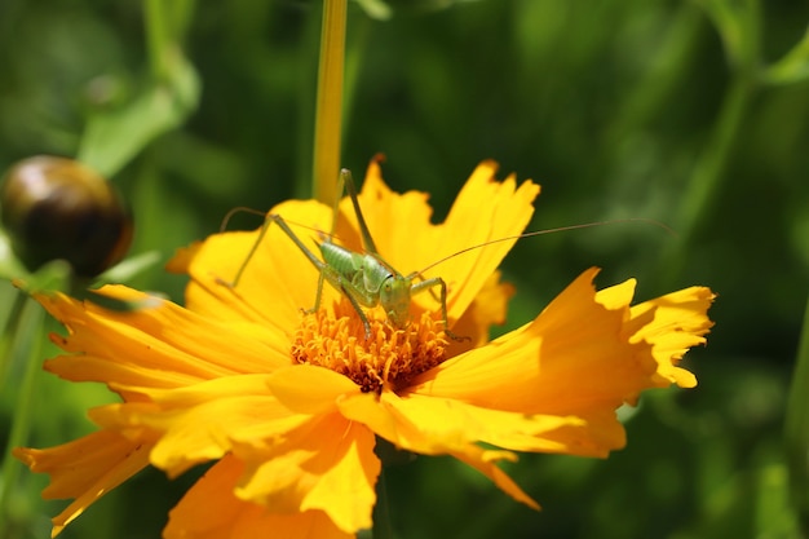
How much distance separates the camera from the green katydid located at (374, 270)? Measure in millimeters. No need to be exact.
Around 154 millimetres.

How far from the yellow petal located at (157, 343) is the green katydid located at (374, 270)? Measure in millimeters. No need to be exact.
Around 20 millimetres.

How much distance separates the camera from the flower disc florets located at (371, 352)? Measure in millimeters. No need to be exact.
Around 150 millimetres.

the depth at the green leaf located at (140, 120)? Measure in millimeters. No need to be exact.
Around 185 millimetres.

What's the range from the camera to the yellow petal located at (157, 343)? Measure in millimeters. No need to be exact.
Around 143 millimetres.

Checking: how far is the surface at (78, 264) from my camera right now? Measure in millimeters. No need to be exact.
Around 146 millimetres.

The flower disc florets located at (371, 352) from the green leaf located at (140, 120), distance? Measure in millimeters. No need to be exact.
Around 47 millimetres.

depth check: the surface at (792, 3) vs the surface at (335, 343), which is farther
The surface at (792, 3).

